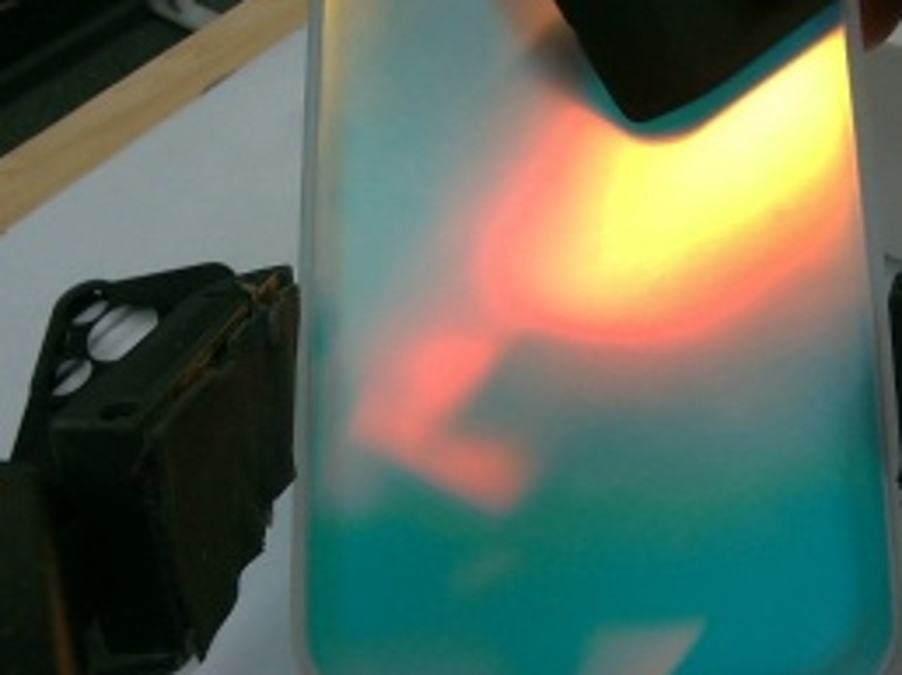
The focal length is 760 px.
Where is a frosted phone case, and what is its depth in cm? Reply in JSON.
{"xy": [603, 529], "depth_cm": 9.0}
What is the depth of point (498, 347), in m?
0.095
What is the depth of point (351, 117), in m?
0.102
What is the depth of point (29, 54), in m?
1.766
